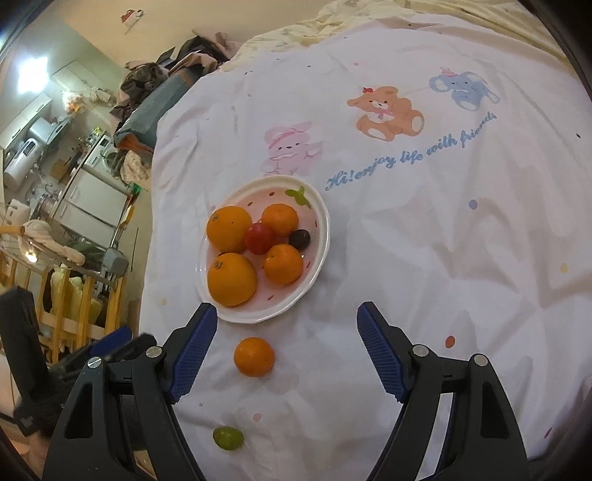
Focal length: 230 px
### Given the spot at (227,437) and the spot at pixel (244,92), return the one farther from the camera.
spot at pixel (244,92)

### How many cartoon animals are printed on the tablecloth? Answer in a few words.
three animals

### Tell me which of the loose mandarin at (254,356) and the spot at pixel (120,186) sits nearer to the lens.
loose mandarin at (254,356)

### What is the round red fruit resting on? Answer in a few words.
a plate

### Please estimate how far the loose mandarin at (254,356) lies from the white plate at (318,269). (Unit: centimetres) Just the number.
10.6

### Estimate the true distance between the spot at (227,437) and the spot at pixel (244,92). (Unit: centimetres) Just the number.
68.2

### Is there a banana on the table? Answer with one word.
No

